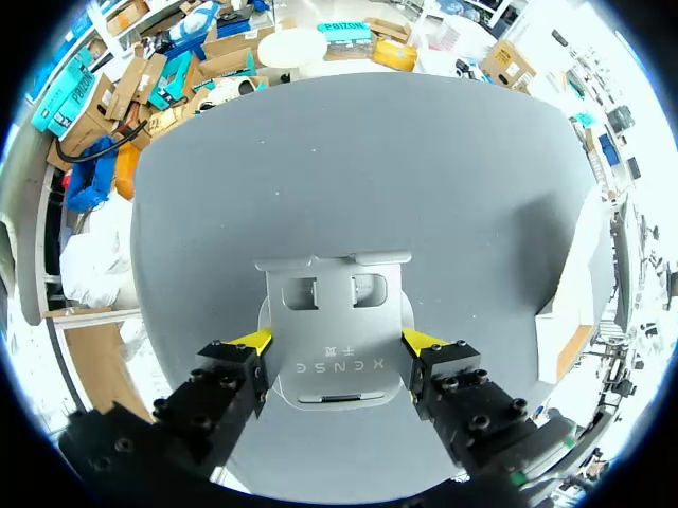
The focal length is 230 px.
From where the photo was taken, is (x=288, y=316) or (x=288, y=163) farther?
(x=288, y=163)

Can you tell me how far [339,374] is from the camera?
9.1 centimetres

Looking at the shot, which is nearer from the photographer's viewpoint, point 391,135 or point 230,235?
point 230,235

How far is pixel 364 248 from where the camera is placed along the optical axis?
8.93 inches

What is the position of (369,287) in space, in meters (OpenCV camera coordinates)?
(0.012, 0.017, 0.095)

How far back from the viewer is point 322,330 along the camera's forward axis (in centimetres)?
9.1

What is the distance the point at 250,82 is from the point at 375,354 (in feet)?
3.982

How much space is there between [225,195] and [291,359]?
0.200 meters

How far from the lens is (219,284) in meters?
0.207

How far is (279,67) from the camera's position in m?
0.715

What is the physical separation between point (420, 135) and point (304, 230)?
0.194 metres

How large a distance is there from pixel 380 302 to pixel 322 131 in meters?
0.223

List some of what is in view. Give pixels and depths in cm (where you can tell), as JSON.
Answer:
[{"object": "box", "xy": [567, 319]}, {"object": "grey metal phone stand", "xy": [337, 339], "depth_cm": 9.1}]

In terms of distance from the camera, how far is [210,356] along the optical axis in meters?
0.069

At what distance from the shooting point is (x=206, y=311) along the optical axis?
20.1 centimetres

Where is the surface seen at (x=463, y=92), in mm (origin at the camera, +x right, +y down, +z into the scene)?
(219, -279, 281)

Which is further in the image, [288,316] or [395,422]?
[395,422]

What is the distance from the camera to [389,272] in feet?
0.305
